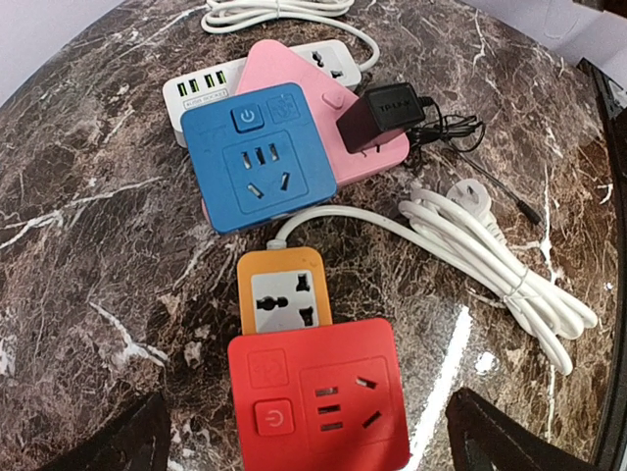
<question>how do i move the hand so it points straight at the blue cube seen at <260, 158>, left/right and up/down
Report lengths in inches.</question>
<answer>1 inch left; 2 inches up</answer>
<question>how do i move the hand so it points straight at the white strip seen at <207, 88>, left/right and up/down
Report lengths in inches.</question>
<answer>3 inches left; 4 inches up</answer>
<question>how do i move the hand so it points straight at the pink block seen at <305, 74>, left/right and up/down
Report lengths in inches.</question>
<answer>0 inches left; 4 inches up</answer>
<question>how do i move the hand so it points straight at the black adapter seen at <381, 118>, left/right and up/down
Report lengths in inches.</question>
<answer>2 inches right; 3 inches up</answer>
<question>How far must I push the gripper forward so the fingertips line up with the black adapter seen at <381, 118>, in inches?</question>
<answer>5 inches</answer>
<question>Relative distance to fingertips: is the orange strip seen at <285, 295> or the red cube seen at <318, 406> closer?</question>
<answer>The red cube</answer>
<question>How far does the camera sit from the white strip seen at <207, 88>, in inches?</question>
<answer>9 inches</answer>
